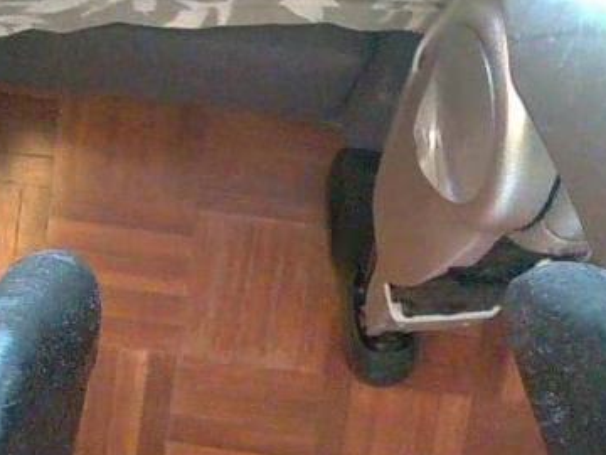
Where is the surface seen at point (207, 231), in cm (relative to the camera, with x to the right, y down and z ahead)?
(-9.0, 0.4, 62.9)

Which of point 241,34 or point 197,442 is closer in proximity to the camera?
point 241,34

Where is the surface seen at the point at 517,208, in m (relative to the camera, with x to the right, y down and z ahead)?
(0.071, -0.006, 0.233)

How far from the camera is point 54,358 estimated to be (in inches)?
3.03

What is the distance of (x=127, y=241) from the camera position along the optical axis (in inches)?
24.66

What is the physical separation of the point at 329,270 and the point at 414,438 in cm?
18.0

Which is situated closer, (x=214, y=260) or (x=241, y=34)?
(x=241, y=34)

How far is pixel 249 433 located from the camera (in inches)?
24.88

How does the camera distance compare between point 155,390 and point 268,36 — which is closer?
point 268,36

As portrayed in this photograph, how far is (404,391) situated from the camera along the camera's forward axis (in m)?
0.65

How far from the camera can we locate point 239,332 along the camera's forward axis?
63.2 cm

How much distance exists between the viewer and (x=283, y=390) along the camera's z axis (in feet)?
2.08

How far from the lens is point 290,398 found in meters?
0.64

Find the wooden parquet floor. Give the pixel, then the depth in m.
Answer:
[135,410], 0.626 m

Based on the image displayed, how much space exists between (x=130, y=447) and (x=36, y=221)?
231 mm

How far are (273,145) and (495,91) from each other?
16.29 inches

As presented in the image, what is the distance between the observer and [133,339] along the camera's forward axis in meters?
0.63
